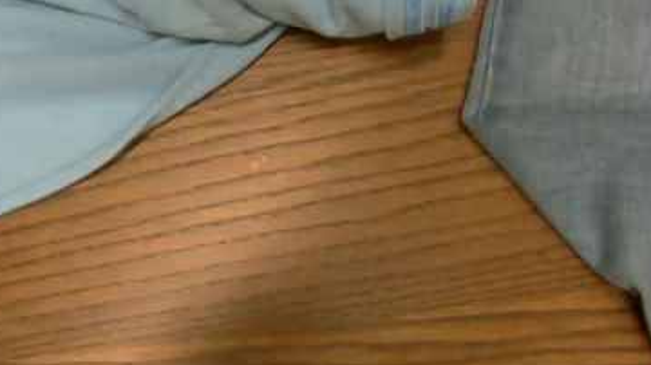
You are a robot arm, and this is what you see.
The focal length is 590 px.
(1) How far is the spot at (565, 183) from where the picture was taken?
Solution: About 276mm from the camera.
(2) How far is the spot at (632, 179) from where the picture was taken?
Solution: About 273mm from the camera.
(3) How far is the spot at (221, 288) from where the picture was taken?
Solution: About 262mm from the camera.
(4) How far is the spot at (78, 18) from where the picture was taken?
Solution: About 272mm from the camera.
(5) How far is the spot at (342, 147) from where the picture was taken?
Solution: About 280mm from the camera.
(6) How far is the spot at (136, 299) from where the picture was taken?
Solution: About 256mm from the camera.
